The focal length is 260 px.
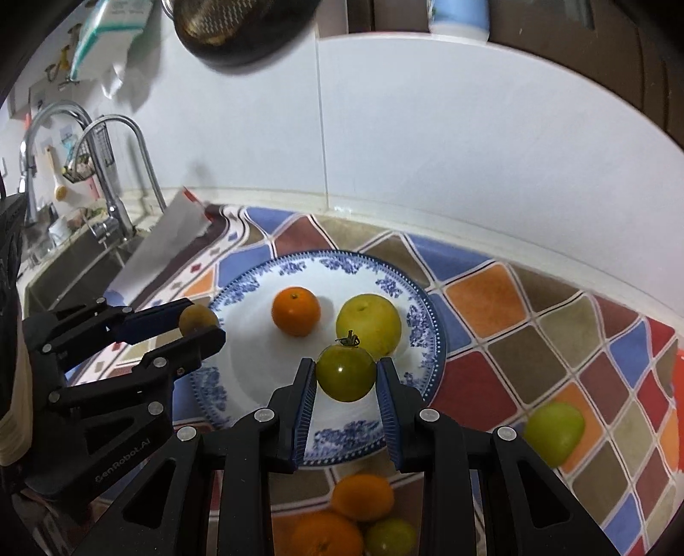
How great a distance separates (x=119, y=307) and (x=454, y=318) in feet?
0.881

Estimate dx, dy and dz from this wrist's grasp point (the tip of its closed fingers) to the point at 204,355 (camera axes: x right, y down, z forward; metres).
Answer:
(-0.081, -0.002, 0.002)

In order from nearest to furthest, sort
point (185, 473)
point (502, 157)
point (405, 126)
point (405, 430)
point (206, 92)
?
point (185, 473), point (405, 430), point (502, 157), point (405, 126), point (206, 92)

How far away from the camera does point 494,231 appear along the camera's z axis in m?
0.234

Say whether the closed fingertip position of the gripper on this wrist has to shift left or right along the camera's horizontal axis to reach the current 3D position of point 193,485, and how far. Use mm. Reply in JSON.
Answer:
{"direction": "left", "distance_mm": 39}

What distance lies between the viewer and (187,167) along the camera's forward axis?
35.2 centimetres

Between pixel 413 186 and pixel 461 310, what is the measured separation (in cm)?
13.1

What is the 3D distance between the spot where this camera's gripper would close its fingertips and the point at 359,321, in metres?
0.054

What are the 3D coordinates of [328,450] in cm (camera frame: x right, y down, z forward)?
(-1.1, 9.9, 14.6)

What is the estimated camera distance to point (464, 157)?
0.201 m

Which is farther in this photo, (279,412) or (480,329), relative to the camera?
(480,329)

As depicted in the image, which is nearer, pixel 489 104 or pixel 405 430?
pixel 405 430

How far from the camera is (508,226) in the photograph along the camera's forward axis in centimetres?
22.3

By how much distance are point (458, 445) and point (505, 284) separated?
21.2 cm

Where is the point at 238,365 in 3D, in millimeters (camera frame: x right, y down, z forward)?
(-89, 59, 201)

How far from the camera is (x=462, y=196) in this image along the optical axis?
0.228 m

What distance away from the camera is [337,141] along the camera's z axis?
242 millimetres

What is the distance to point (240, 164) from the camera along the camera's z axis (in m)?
0.310

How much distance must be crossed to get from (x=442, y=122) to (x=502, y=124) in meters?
0.055

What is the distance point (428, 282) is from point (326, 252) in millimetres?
114

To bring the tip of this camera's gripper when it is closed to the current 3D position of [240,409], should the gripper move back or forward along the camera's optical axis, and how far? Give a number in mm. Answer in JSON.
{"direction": "forward", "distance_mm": 40}

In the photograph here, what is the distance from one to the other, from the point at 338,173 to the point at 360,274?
0.116 m

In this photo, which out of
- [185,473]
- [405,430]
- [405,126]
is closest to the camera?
[185,473]

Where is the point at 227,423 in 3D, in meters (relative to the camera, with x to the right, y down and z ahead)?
(-0.084, 0.091, 0.157)

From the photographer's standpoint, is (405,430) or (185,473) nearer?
(185,473)

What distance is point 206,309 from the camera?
0.148m

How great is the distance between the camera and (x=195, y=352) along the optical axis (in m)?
0.122
